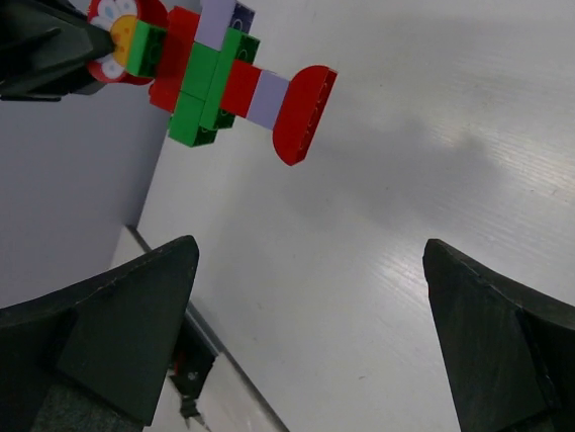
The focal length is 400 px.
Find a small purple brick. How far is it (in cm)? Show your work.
Position in the image: (271, 87)
Edge pixels: (258, 124), (276, 74)
Size in pixels = √((276 − 258)² + (124 − 74)²) = 53 px
Actual size ≈ 3.1 cm
Distance from the camera = focal length × actual size ÷ size in pixels = 400 × 3.1 ÷ 53 = 23.4 cm
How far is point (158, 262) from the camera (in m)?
0.117
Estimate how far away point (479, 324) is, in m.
0.095
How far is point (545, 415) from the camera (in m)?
0.070
